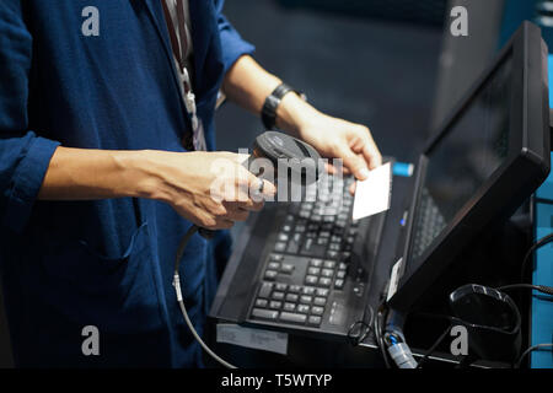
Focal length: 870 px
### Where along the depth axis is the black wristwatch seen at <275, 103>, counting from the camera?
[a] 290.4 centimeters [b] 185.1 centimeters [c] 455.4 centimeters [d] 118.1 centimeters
d

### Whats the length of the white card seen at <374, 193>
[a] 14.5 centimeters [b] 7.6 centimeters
b

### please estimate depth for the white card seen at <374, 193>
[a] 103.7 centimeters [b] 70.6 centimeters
a

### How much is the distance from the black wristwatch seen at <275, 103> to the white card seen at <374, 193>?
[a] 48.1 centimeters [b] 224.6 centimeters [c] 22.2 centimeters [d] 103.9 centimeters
c

